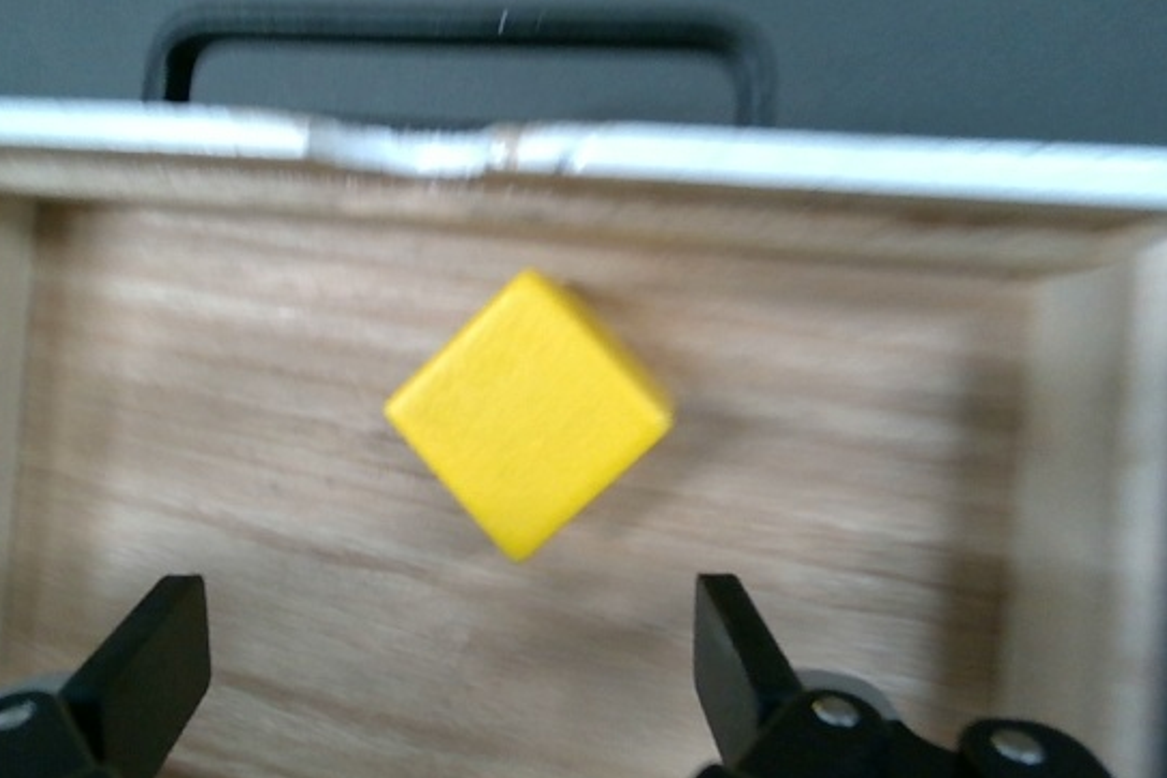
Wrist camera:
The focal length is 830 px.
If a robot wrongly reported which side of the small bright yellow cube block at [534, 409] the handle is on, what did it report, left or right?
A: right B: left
B

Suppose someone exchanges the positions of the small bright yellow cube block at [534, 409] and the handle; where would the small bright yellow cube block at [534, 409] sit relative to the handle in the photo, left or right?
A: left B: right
B

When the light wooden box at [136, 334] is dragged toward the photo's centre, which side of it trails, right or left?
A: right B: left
B

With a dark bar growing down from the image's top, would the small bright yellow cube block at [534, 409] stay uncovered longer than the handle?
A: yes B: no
A

